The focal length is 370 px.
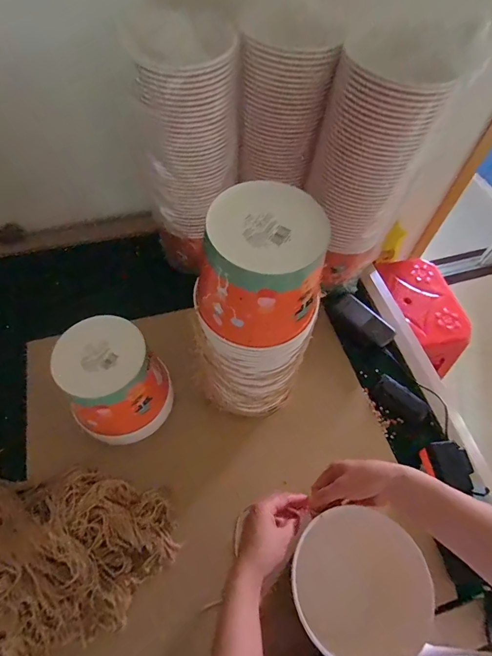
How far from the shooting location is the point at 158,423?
2.045ft

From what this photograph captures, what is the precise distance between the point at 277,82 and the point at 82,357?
0.490 m

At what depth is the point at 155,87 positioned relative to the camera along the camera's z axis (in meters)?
0.484

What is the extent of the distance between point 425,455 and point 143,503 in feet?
1.481

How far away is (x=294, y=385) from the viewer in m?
0.740

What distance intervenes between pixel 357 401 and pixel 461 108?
0.922m

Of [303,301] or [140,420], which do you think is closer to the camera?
[303,301]

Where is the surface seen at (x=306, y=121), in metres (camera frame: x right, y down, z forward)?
(0.094, -0.321, 0.581)

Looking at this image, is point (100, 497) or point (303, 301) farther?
point (100, 497)

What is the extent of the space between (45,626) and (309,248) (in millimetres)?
578

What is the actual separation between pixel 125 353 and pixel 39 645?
1.268 ft

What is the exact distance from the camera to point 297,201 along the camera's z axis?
1.321 ft

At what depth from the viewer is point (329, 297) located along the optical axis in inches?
29.68

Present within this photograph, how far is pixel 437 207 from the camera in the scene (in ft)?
4.266

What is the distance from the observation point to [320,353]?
726 mm

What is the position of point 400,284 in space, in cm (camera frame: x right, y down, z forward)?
(42.2, -11.9, 101.7)

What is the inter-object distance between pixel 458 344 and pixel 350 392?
0.433 m

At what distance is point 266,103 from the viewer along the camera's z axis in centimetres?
57.9

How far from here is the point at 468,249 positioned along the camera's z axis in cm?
227.4

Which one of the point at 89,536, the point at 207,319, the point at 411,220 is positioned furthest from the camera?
the point at 411,220

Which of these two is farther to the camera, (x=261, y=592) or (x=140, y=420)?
(x=140, y=420)

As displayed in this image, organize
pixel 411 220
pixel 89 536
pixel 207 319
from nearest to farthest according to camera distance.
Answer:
pixel 207 319 → pixel 89 536 → pixel 411 220

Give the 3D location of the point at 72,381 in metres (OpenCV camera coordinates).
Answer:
(-0.233, 0.073, 0.503)
